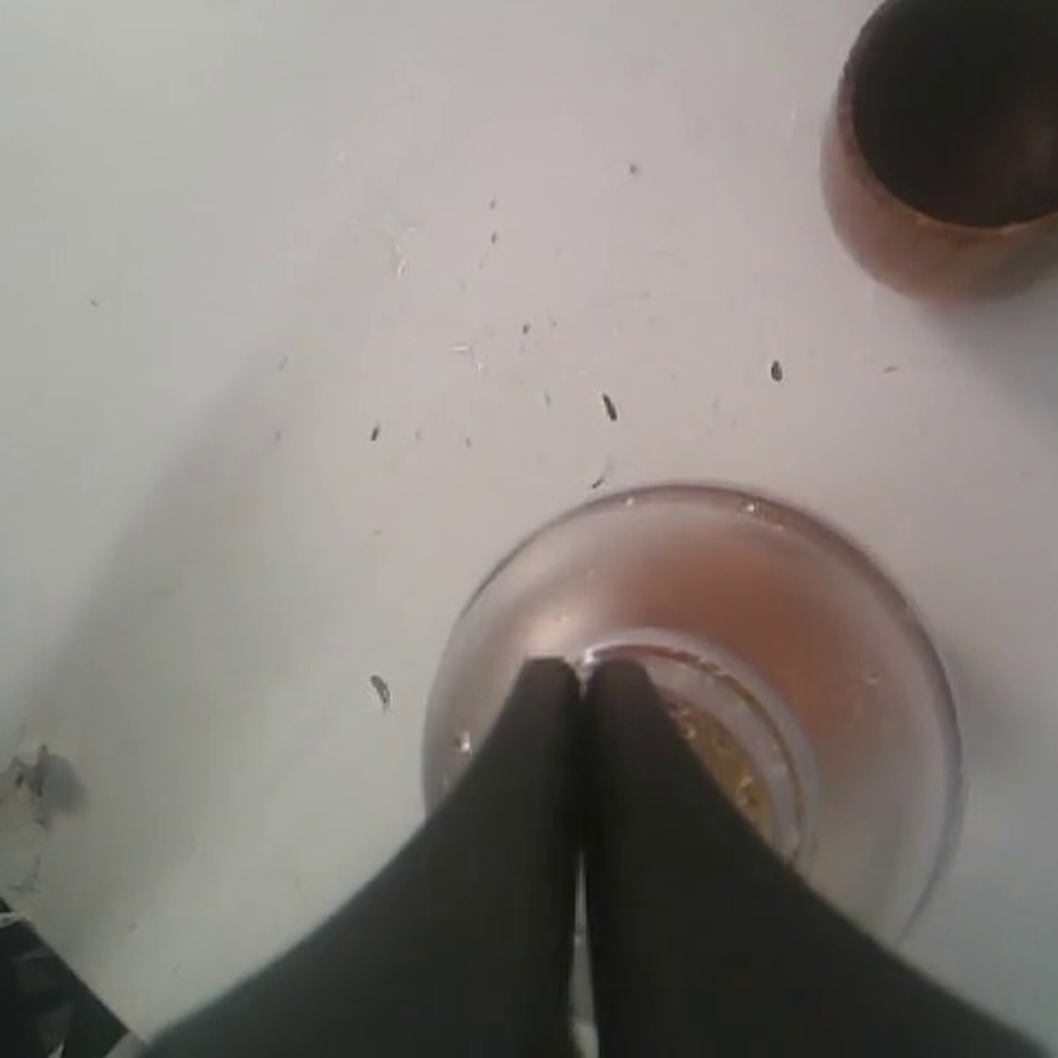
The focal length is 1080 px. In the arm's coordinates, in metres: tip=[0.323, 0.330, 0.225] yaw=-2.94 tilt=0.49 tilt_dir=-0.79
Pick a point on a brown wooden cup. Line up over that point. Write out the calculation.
Brown wooden cup: at (988, 120)
Going straight down, the gripper lands at: (759, 632)
Offset right in the picture ≈ 0.060 m
Offset up in the picture ≈ 0.138 m
Picture right, in the arm's axes = (cos(yaw), sin(yaw)) = (cos(-2.94), sin(-2.94)) = (-0.980, -0.200)
Picture up, in the arm's axes = (-sin(yaw), cos(yaw)) = (0.200, -0.980)
Move = offset right · picture right + offset up · picture up = 0.060 · (-0.980, -0.200) + 0.138 · (0.200, -0.980) = (-0.031, -0.147) m
New position = tip + move = (0.323, 0.330) + (-0.031, -0.147) = (0.292, 0.183) m
Distance to move = √((-0.031)² + (-0.147)²) = 0.150 m
Lined up already (within 0.02 m)? 0.150 ≥ 0.02, so no
